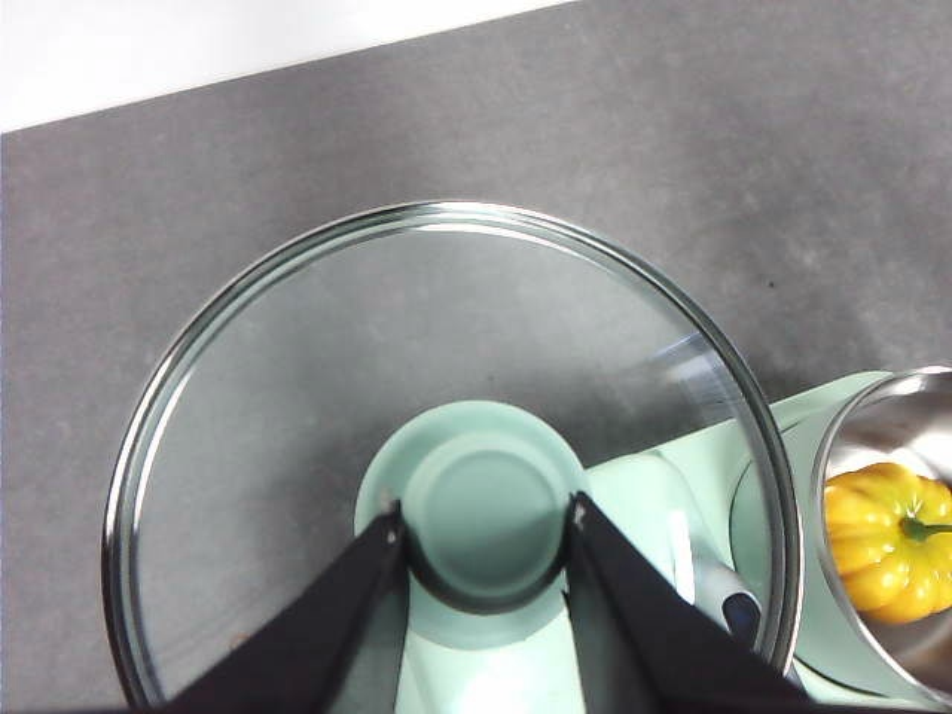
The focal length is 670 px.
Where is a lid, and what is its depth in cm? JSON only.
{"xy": [592, 378], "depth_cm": 45.9}
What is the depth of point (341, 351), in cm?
44.0
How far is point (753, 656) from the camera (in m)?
0.07
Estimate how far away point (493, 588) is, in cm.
10.6
